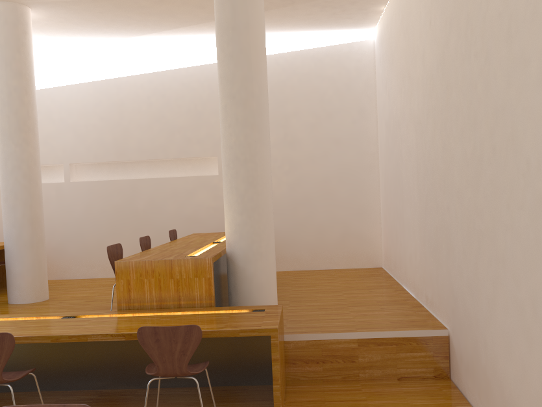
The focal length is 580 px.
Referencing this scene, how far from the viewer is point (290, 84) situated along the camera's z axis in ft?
26.2

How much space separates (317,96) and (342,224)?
1795 millimetres

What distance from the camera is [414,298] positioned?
559cm

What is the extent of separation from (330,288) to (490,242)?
327 centimetres

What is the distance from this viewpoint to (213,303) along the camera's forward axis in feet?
14.5

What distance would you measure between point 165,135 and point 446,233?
4.87 m

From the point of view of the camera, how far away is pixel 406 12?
556cm

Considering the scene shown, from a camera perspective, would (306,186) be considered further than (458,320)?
Yes

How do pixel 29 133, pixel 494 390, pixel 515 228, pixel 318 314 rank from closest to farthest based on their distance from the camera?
pixel 515 228 < pixel 494 390 < pixel 318 314 < pixel 29 133

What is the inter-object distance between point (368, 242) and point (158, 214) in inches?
117

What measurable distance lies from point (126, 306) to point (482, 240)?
266cm

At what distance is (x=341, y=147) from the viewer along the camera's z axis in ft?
26.1

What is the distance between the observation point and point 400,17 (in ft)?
19.3

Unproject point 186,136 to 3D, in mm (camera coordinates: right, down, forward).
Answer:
(-1178, -928, 8081)

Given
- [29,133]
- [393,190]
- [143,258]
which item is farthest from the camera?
[393,190]

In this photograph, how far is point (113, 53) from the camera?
8.24 meters

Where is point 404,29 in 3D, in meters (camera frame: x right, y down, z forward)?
(1.31, -1.70, 5.70)

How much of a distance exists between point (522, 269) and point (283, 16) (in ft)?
16.5

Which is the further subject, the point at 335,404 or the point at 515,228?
the point at 335,404

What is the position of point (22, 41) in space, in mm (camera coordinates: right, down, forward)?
(-2705, -1753, 6341)

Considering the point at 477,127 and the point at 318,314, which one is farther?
the point at 318,314

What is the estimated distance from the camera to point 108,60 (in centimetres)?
825

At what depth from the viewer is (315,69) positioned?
26.1ft
